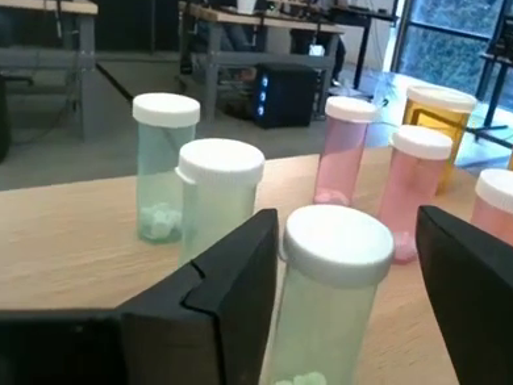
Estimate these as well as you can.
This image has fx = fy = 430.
**If a marble started at the white cap seen at column 337, row 241 and rolled straight toward the left edge of the photo, would it cross the photo's centre line?**
yes

**Excluding the object nearer the left edge of the view, which one remains, the pale teal bottle seen at column 165, row 111 or the white cap seen at column 337, row 241?**
the white cap

**A gripper starting at the camera moves straight at a fixed speed. Which of the white cap seen at column 337, row 241 or the pale teal bottle seen at column 165, row 111 takes less time to reach?**
the white cap

